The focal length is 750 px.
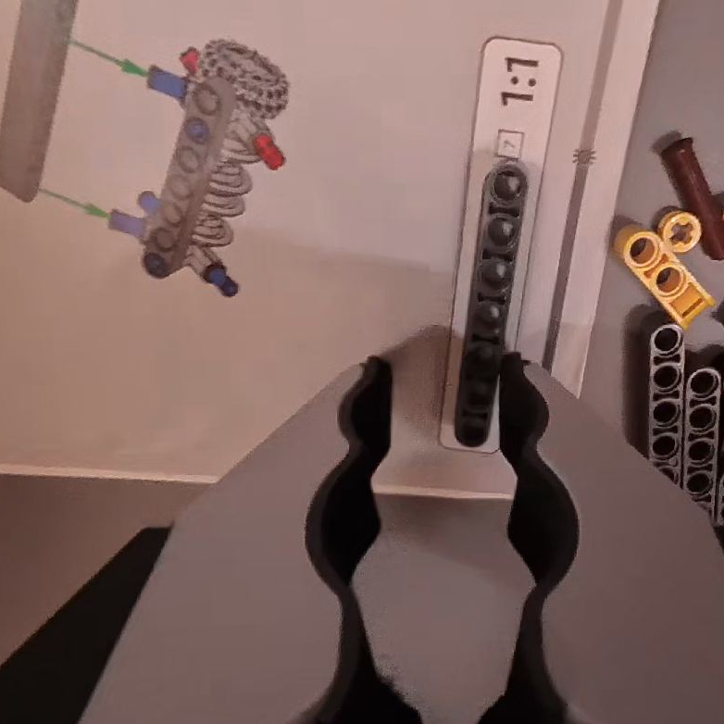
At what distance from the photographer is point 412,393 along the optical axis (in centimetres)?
15.6

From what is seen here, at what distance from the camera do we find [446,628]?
0.591 feet

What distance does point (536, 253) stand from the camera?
14.2 cm

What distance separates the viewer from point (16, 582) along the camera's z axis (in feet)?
0.590

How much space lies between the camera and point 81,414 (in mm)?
161

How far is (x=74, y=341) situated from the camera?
155 millimetres

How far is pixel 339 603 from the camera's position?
8.2 centimetres

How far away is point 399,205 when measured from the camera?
0.141 m
